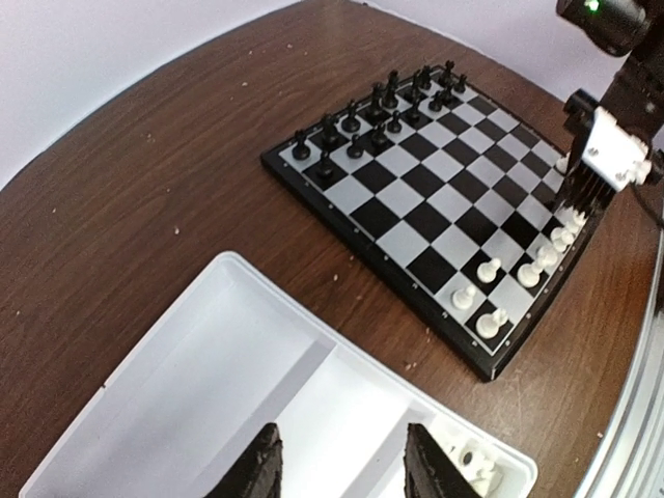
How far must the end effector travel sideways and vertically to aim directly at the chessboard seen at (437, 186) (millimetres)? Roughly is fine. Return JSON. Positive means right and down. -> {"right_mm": 84, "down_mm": -21}
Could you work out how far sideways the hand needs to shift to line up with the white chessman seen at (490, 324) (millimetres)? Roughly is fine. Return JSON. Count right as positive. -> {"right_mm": 109}
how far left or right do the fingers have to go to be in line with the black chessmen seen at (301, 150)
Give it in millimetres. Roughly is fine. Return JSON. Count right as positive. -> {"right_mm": -41}
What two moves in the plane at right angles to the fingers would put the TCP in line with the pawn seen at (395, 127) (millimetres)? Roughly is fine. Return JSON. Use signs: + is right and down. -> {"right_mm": 51, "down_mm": -71}
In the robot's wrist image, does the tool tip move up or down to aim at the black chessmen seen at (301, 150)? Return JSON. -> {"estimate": "up"}
